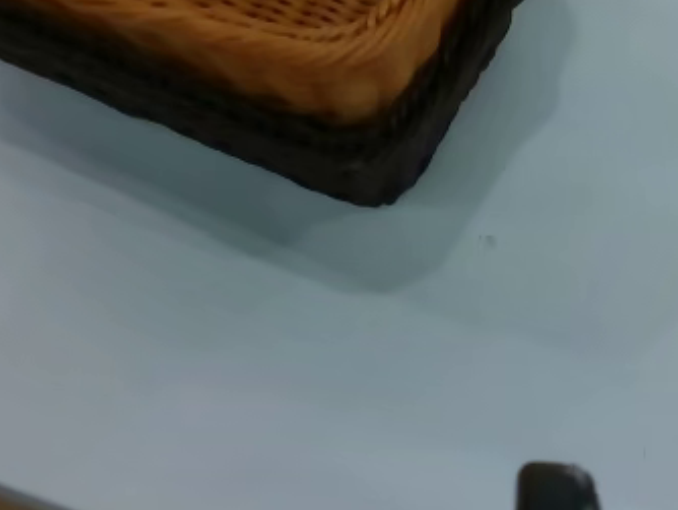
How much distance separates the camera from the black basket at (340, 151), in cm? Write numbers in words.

Forty-eight centimetres.

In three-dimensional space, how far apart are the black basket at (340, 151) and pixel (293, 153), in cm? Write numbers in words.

Two centimetres.

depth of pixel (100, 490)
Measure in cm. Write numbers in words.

Fifty-one centimetres.

